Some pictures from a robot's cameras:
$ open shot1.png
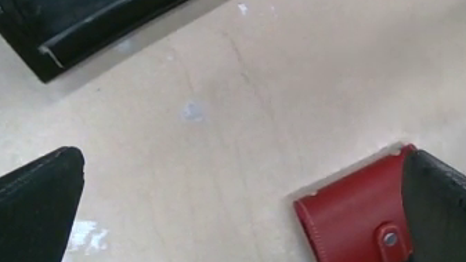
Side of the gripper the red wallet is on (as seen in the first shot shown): right
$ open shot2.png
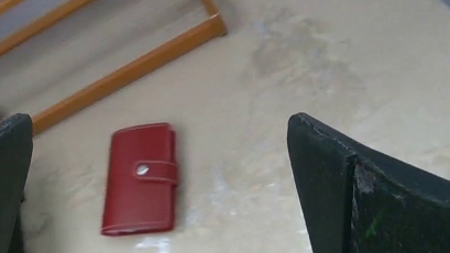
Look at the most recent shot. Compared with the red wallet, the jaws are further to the right in the image.
